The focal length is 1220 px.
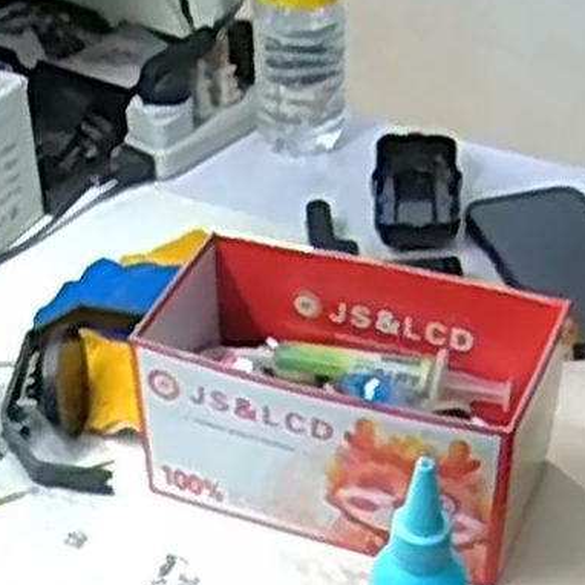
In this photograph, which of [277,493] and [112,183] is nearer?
[277,493]

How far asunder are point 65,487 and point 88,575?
7.3 cm

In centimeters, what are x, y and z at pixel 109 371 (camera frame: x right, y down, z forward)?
(-9.6, 4.1, 63.7)

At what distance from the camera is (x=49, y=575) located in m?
0.528

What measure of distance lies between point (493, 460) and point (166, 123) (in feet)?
1.412

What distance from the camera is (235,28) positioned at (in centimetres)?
90.6

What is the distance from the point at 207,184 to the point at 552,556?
15.56 inches

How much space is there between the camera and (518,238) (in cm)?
77.3

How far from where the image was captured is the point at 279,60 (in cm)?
85.1

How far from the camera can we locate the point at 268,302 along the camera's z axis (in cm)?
62.0

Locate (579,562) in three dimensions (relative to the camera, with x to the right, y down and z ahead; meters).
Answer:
(0.129, 0.122, 0.549)

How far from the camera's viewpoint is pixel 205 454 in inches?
21.95

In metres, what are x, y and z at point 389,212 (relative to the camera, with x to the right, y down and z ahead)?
(0.061, -0.051, 0.786)

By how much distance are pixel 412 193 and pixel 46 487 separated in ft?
1.170

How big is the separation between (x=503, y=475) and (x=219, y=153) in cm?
41.1

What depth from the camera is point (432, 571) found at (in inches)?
17.24

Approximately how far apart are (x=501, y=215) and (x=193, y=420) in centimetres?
30.9

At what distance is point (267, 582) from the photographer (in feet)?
1.725

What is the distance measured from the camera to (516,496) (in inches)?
23.08

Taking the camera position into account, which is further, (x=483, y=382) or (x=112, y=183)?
(x=112, y=183)
